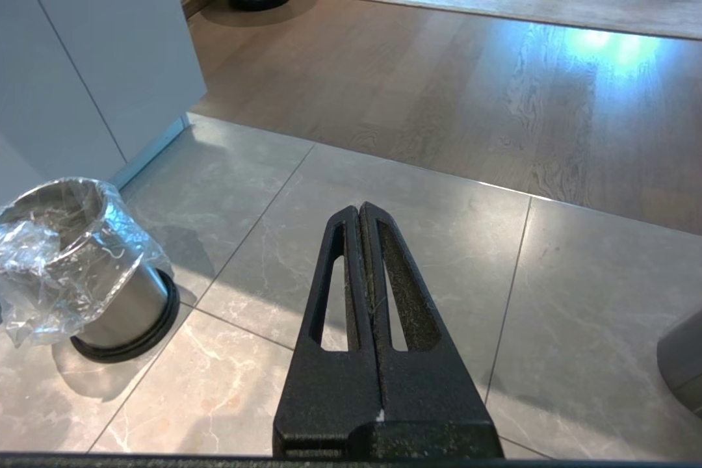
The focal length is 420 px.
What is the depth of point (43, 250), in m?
0.628
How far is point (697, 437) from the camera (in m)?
0.661
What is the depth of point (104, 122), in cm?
93.9
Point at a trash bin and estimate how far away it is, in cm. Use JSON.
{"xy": [86, 288], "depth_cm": 64.0}
